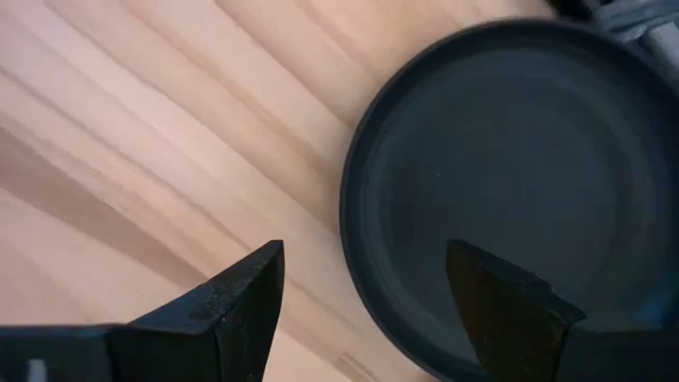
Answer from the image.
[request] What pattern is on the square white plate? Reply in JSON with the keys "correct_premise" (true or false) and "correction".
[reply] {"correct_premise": false, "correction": "The plate is round and dark, not square and white."}
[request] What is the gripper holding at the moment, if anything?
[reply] The gripper isn't holding anything.
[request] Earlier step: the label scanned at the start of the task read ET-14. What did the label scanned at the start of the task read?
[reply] It read ET-14.
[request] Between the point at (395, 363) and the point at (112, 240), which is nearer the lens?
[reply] the point at (112, 240)
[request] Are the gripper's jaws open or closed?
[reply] The gripper is open, with a gap between its two fingers.
